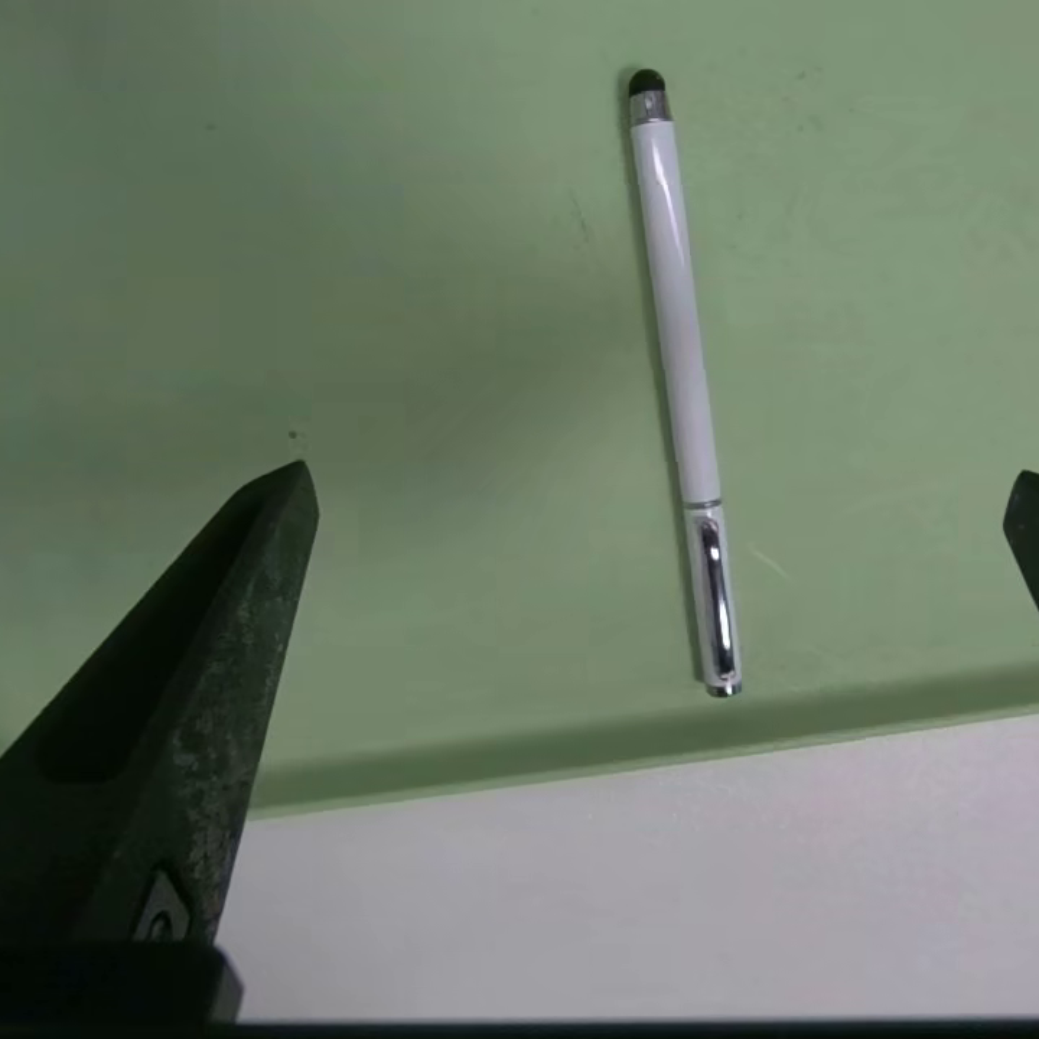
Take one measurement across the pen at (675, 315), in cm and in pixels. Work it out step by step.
True size ~ 13.9 cm
Edge pixels: (644, 69), (724, 696)
Size in pixels = sqrt((724 - 644)**2 + (696 - 69)**2) = 632 px
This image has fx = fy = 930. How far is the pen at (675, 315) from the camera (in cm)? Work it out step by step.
Distance from the camera = focal length * true size / size in pixels = 930 * 13.9 / 632 = 20.5 cm
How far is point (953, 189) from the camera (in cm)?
20.5
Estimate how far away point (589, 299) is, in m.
0.20
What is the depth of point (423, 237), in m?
0.20
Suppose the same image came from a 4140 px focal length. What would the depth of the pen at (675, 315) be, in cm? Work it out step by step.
Distance from the camera = focal length * true size / size in pixels = 4140 * 13.9 / 632 = 91.1 cm
